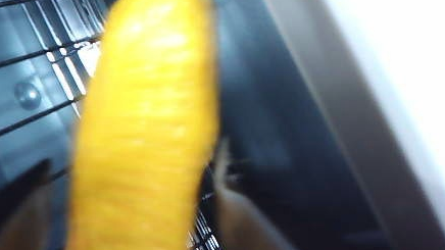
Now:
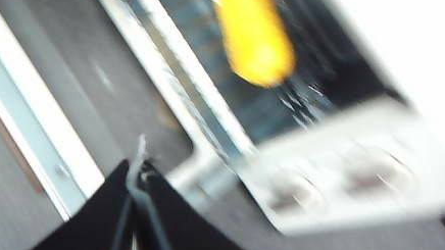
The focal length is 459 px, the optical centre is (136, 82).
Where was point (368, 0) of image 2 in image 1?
out of view
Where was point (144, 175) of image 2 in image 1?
on the gripper
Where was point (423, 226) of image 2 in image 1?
out of view
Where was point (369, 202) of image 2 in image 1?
out of view
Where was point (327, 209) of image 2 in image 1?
out of view
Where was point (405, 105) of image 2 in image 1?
out of view
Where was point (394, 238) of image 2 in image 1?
out of view
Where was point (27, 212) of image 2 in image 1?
out of view
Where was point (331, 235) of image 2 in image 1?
out of view
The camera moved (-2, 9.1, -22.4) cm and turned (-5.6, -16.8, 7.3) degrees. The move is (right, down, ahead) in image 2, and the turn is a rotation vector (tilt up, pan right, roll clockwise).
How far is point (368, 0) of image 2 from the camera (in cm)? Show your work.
In image 1: out of view, so can't triangulate
Depth by eye ~ 28.4 cm
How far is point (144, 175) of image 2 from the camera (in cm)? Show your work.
In image 1: it moves with the camera, so can't triangulate
Depth by eye ~ 11.6 cm
